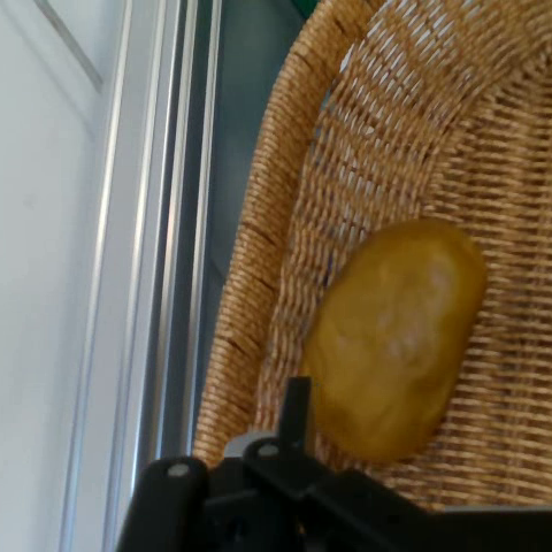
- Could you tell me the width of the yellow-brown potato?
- 5.4 centimeters
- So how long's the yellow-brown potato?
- 8.9 centimeters
